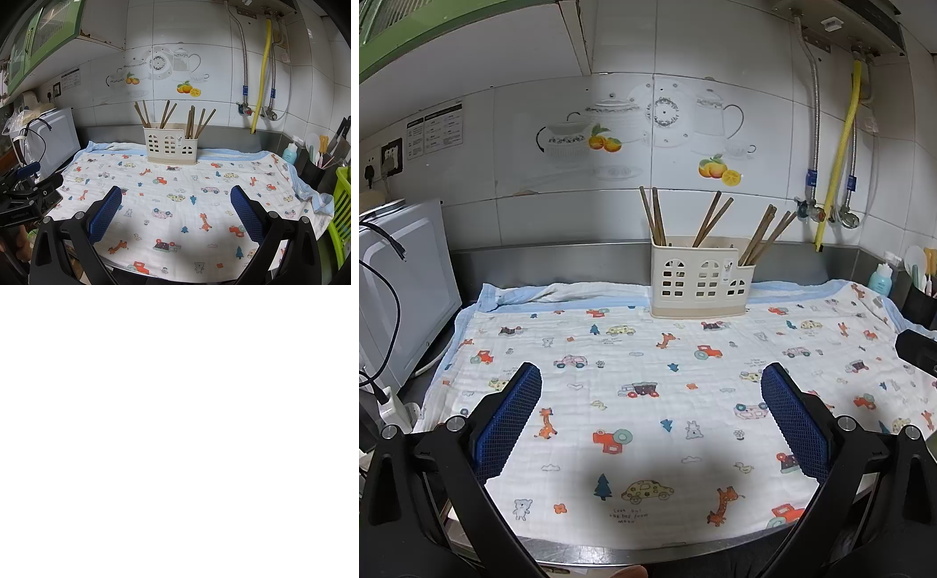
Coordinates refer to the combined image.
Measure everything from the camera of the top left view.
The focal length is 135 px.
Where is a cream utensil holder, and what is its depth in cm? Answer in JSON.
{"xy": [170, 146], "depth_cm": 48.1}
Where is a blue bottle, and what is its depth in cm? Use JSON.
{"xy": [290, 152], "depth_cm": 40.5}
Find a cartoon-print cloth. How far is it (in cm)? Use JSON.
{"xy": [176, 197], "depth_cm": 36.6}
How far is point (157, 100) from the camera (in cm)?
55.1
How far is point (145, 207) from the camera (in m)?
0.334
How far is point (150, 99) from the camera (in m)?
0.551
